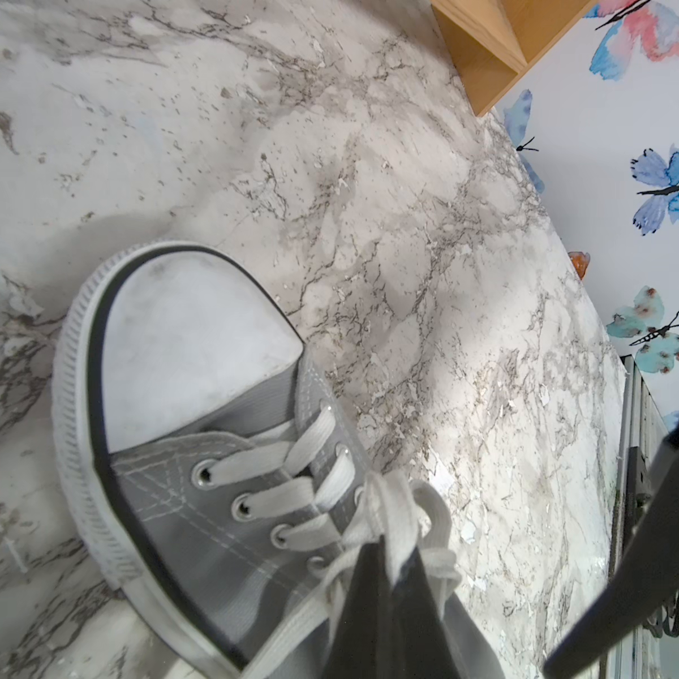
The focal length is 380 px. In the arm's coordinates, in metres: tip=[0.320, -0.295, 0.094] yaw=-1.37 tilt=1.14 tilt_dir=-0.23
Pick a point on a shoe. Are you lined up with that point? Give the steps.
Shoe: pixel (215, 475)
Where the gripper would land if lowered straight down: (289, 563)
Error right in the picture ≈ -0.031 m
Error up in the picture ≈ 0.022 m
Picture right, in the arm's axes = (cos(yaw), sin(yaw)) = (cos(-1.37), sin(-1.37)) = (0.199, -0.980)
Picture up, in the arm's axes = (-sin(yaw), cos(yaw)) = (0.980, 0.199)
Move = error right × picture right + error up × picture up = -0.031 × (0.199, -0.980) + 0.022 × (0.980, 0.199) = (0.015, 0.035) m
New position = tip + move = (0.320, -0.295) + (0.015, 0.035) = (0.335, -0.260) m
Length of the move = √(0.015² + 0.035²) = 0.038 m
Lined up (within 0.02 m)? 0.038 ≥ 0.02, so no
